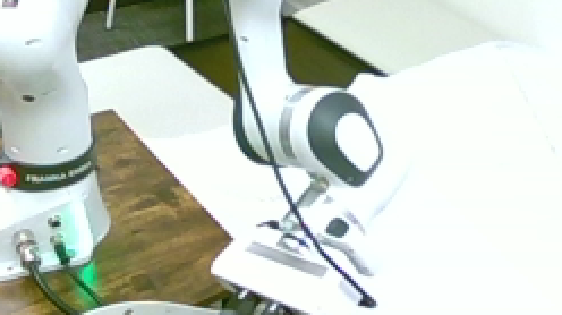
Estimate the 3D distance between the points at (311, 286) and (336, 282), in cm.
3.0
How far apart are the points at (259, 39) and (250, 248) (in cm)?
24.0
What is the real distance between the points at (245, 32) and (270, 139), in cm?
12.5
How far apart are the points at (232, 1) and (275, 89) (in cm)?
11.1
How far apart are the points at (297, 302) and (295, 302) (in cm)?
0.3
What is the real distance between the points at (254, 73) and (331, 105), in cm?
12.4
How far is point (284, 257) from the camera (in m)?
0.99
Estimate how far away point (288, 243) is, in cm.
97.9
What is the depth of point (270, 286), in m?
0.95
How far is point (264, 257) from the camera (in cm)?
100.2
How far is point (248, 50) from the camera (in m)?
1.02
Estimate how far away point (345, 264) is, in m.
0.92
